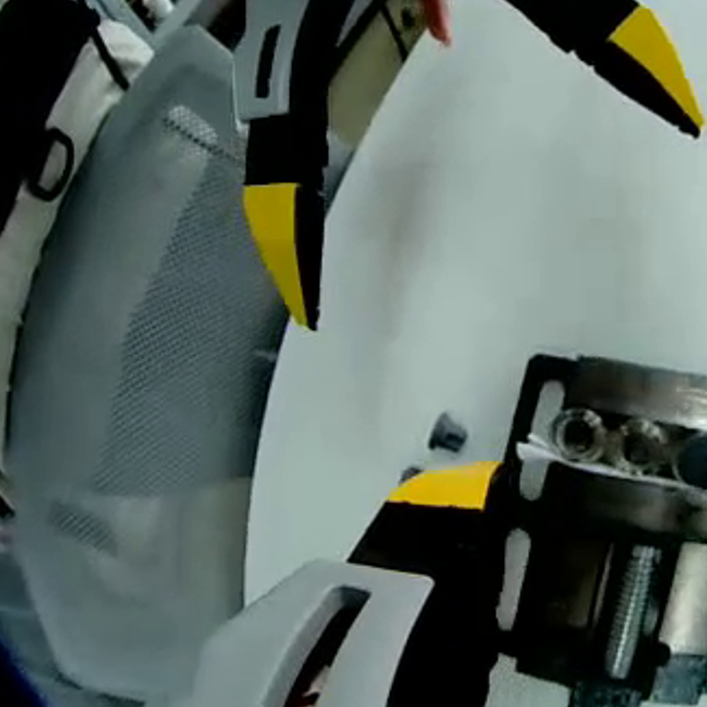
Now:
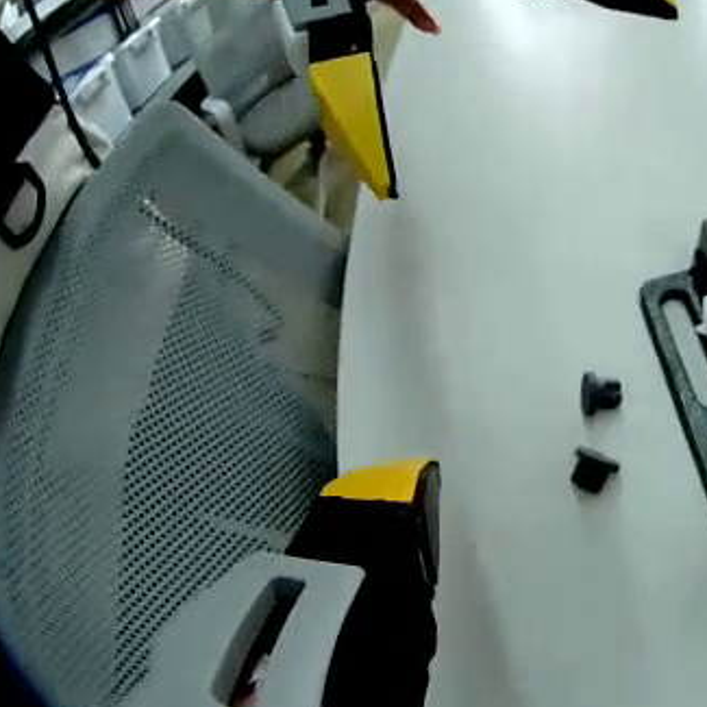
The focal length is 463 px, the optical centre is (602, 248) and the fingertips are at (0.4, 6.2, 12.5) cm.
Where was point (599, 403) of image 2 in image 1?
[440, 444]
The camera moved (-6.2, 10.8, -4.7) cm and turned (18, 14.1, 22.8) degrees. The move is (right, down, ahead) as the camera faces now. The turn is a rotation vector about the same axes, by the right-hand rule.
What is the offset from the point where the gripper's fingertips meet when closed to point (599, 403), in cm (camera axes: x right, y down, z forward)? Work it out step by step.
Match in image 1: (440, 444)
Lens distortion: too large to triangulate
Depth ≈ 18.0 cm
Right of the camera ≈ -0.1 cm
Down from the camera ≈ 6.3 cm
From the fingertips = (right, down, depth) - fingertips = (-0.1, 6.3, 18.0) - (0.4, 6.2, 12.5) = (-0.5, 0.1, 5.5) cm
Between the fingers? no
